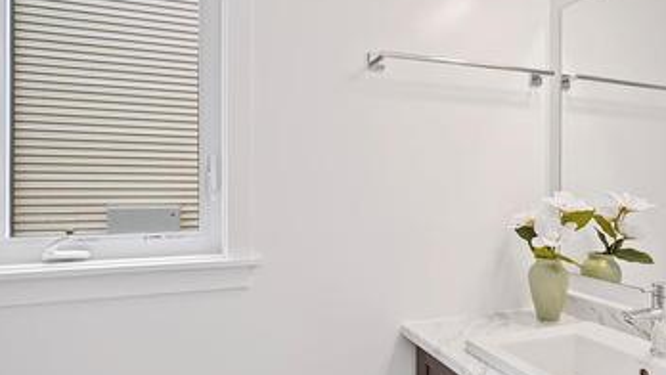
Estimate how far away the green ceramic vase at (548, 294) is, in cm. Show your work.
Edge pixels: (548, 259), (548, 322)
True size ≈ 18.4 cm
Size in the image = 322 - 259 = 63 px
Focal length ≈ 460 px
Depth = focal length · true size / size in the image = 460 · 18.4 / 63 = 134.3 cm
